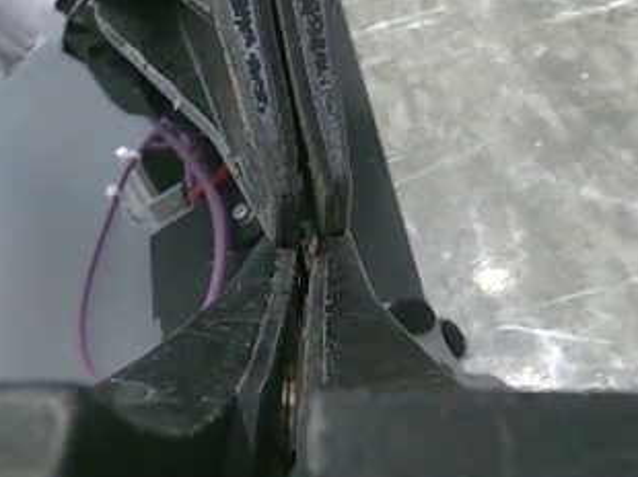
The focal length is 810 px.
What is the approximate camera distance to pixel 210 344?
9.2 cm

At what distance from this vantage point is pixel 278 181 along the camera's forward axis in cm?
12.1

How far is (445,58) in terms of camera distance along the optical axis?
47.1 cm

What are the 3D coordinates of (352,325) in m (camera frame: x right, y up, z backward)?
(0.004, -0.010, -0.097)

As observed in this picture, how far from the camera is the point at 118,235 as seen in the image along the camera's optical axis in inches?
22.07

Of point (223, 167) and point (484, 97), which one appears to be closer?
point (484, 97)

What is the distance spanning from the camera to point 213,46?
142 millimetres

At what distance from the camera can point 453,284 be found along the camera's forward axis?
39.9cm

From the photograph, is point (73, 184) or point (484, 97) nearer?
point (484, 97)

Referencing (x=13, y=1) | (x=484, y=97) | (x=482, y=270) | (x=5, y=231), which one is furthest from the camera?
(x=13, y=1)

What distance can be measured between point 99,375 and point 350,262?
1.350 ft

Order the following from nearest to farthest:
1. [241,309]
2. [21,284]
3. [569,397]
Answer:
[569,397] → [241,309] → [21,284]

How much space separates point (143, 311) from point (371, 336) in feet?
1.422

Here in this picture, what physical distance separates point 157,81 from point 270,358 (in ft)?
0.280

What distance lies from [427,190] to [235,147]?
0.308 meters

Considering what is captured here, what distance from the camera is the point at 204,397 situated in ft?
0.250

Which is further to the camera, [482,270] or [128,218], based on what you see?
[128,218]

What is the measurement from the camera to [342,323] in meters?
0.098

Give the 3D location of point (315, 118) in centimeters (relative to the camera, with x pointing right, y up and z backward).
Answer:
(0.0, 1.8, -12.2)

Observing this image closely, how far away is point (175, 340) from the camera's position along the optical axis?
94mm

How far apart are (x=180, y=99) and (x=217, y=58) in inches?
0.59

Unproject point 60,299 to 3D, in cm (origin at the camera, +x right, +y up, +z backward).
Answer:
(-17.6, -4.0, -56.4)

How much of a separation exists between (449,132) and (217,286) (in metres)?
0.158
